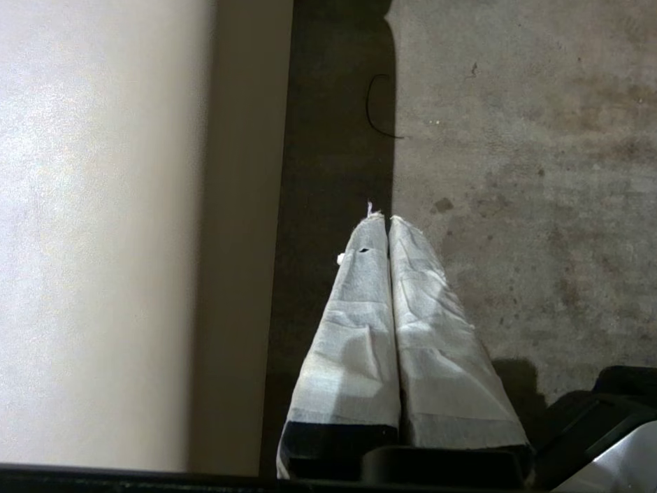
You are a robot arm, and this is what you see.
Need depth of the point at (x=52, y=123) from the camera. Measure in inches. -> 7.6
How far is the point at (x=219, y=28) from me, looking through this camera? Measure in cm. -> 21.6
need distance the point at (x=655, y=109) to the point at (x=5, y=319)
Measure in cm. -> 74.7
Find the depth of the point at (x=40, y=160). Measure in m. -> 0.191
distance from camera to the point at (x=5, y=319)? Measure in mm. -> 186
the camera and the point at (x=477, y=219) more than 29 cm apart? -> yep
